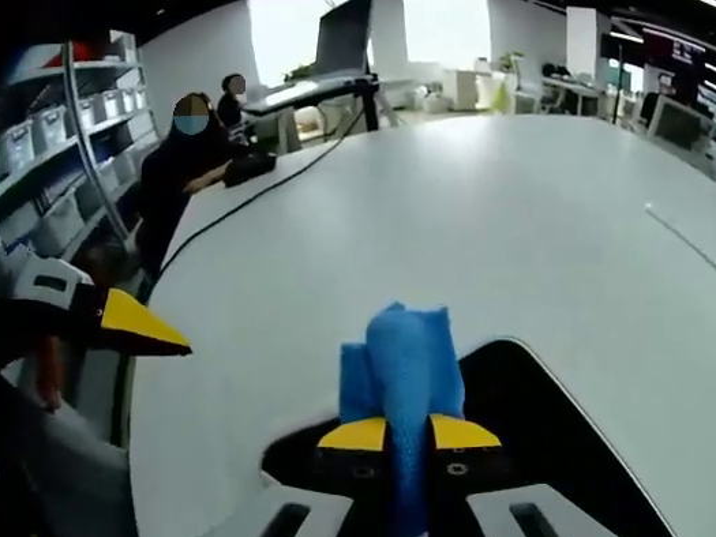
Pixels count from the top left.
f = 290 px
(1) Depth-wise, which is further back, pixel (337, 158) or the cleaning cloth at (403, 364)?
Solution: Pixel (337, 158).
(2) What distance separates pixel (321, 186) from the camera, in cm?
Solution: 36.1 centimeters.
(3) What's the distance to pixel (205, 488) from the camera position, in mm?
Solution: 110 millimeters.
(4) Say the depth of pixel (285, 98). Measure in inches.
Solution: 22.5 inches.
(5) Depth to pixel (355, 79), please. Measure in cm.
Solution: 54.1 centimeters.
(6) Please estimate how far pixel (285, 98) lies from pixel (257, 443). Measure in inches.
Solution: 26.3 inches.
